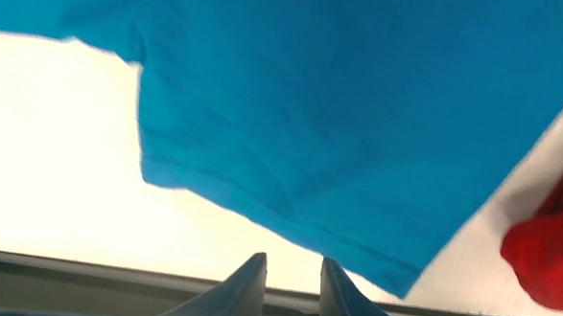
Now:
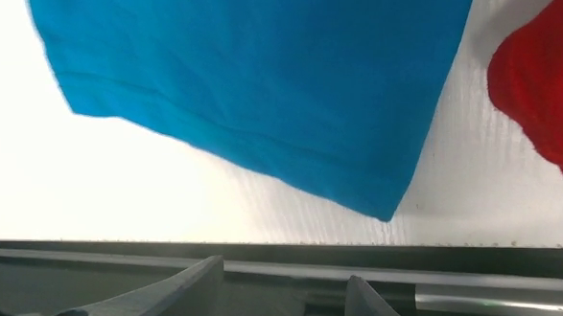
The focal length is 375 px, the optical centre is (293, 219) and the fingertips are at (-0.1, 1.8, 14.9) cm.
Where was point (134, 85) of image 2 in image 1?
[215, 174]
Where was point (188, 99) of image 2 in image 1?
[261, 192]
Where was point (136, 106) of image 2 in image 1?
[209, 187]
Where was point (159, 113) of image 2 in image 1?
[229, 194]
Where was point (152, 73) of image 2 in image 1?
[237, 170]
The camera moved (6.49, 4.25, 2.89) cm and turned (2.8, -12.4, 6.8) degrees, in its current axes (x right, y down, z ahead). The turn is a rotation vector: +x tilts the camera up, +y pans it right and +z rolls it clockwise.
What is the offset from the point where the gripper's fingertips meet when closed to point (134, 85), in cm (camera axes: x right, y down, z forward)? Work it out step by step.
Match in image 1: (215, 174)
Lens distortion: small
Corrected for the turn = (215, 174) rotated by (-2.8, 12.4, -6.8) degrees = (294, 198)
Disparity in x = 294 - 134 = 160 px
Pixels from centre = 294 - 293 = 1 px
Depth = (focal length * move right - pixels from centre * move ahead) / disparity = (375 * 6.49 - 1 * 2.89) / 160 = (2433.75 - 2.89) / 160 = 2430.86 / 160 = 15.2 cm
Right of the camera = (x - centre x) * depth / focal length = (134 - 293) * 15.2 / 375 = -6.4 cm
Down from the camera = (y - centre y) * depth / focal length = (85 - 219) * 15.2 / 375 = -5.4 cm
Offset = (right, down, depth) - fingertips = (-6.4, -5.4, 15.2) - (-0.1, 1.8, 14.9) = (-6.3, -7.2, 0.3) cm
Would closing now pinch that exact spot? no
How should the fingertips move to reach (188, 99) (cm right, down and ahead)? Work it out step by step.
Match in image 1: (261, 192)
Lens distortion: small
Corrected for the turn = (261, 192) rotated by (-2.8, 12.4, -6.8) degrees = (340, 209)
Disparity in x = 340 - 188 = 152 px
Pixels from centre = 340 - 293 = 47 px
Depth = (focal length * move right - pixels from centre * move ahead) / disparity = (375 * 6.49 - 47 * 2.89) / 152 = (2433.75 - 135.83) / 152 = 2297.92 / 152 = 15.1 cm
Right of the camera = (x - centre x) * depth / focal length = (188 - 293) * 15.1 / 375 = -4.2 cm
Down from the camera = (y - centre y) * depth / focal length = (99 - 219) * 15.1 / 375 = -4.8 cm
Offset = (right, down, depth) - fingertips = (-4.2, -4.8, 15.1) - (-0.1, 1.8, 14.9) = (-4.1, -6.6, 0.2) cm
Would closing now pinch that exact spot? no
